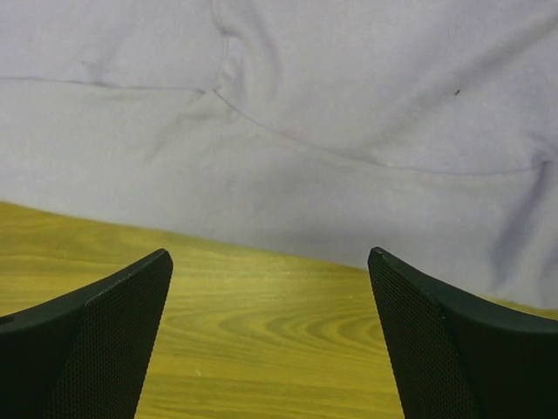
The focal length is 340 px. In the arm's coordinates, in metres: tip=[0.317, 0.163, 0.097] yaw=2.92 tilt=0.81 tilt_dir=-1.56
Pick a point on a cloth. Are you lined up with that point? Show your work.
Cloth: at (347, 127)
Where the gripper would land if lowered straight down: (300, 230)
Gap right in the image ≈ 0.030 m
Gap up in the image ≈ 0.065 m
Image right, in the arm's axes = (cos(yaw), sin(yaw)) = (cos(2.92), sin(2.92)) = (-0.976, 0.220)
Image up, in the arm's axes = (-sin(yaw), cos(yaw)) = (-0.220, -0.976)
Move = gap right * image right + gap up * image up = 0.030 * (-0.976, 0.220) + 0.065 * (-0.220, -0.976) = (-0.044, -0.057) m
Target = tip + move = (0.317, 0.163) + (-0.044, -0.057) = (0.273, 0.106) m
Length of the move = sqrt((-0.044)^2 + (-0.057)^2) = 0.072 m
Lined up (within 0.02 m)? 0.072 >= 0.02, so no
